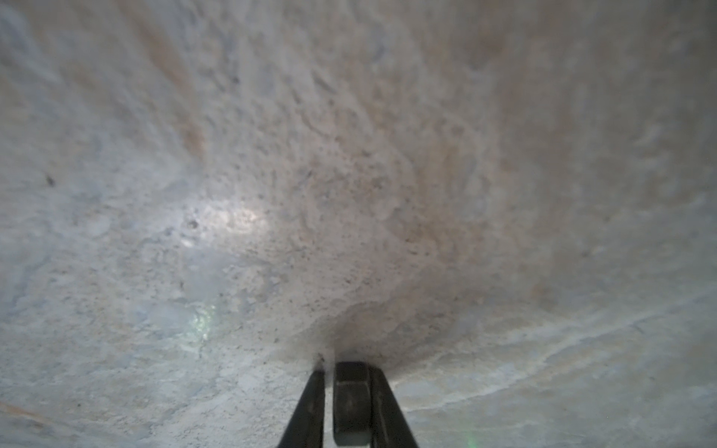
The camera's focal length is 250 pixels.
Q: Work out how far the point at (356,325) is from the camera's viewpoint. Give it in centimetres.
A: 8.0 centimetres
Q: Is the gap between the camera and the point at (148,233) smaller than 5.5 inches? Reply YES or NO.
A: YES
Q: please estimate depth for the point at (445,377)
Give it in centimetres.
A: 9.6 centimetres
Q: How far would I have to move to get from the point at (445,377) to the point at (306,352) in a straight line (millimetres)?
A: 54 millimetres
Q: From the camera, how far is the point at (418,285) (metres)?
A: 0.071 metres
